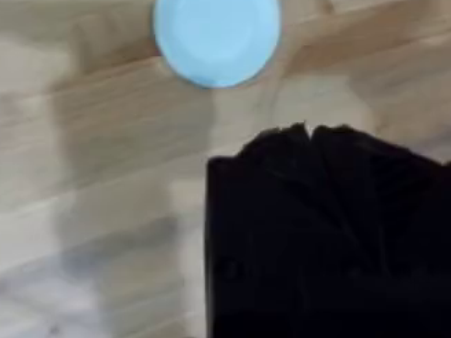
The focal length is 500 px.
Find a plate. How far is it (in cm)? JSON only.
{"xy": [216, 10], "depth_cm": 43.7}
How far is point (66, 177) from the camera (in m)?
0.413
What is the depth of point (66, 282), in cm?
41.8
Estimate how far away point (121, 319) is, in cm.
43.4
